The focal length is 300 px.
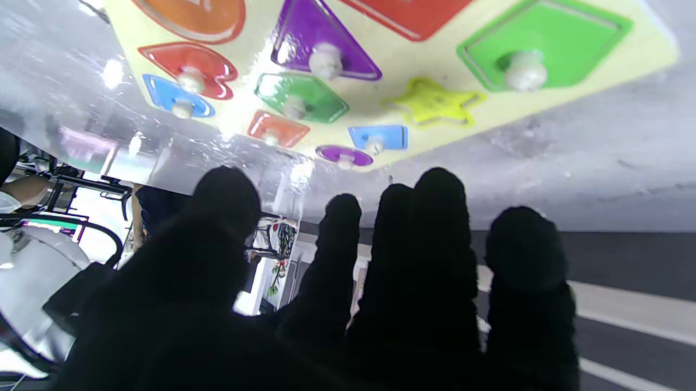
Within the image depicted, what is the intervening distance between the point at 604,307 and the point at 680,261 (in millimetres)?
91

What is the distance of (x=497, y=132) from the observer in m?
0.17

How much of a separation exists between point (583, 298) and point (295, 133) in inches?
16.06

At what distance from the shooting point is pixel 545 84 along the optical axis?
118mm

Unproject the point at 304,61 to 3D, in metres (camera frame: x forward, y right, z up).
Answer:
(0.132, -0.020, 0.060)

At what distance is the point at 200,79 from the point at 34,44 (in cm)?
10.7

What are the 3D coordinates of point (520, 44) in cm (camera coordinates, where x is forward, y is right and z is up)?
(10.1, 6.0, 5.2)

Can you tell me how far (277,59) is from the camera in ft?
0.44

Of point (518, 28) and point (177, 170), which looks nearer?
point (518, 28)

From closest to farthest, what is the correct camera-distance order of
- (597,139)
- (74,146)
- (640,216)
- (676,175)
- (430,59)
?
(430,59) → (597,139) → (676,175) → (640,216) → (74,146)

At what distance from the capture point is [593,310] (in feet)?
1.18

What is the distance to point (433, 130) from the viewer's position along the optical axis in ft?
0.57

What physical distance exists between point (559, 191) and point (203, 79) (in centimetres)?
28.5

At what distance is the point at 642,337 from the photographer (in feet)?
1.04

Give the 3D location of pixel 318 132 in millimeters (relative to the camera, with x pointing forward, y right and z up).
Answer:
(205, -20, 44)

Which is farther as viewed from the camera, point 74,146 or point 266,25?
point 74,146

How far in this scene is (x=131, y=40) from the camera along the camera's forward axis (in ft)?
0.45

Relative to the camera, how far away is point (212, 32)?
0.404ft

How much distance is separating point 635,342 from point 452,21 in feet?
1.39

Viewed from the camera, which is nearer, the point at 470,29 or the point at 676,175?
the point at 470,29

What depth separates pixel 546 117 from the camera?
148 mm

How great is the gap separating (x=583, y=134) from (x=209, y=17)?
0.19 meters

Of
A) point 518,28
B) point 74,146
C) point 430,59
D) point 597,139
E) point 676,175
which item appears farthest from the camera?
point 74,146
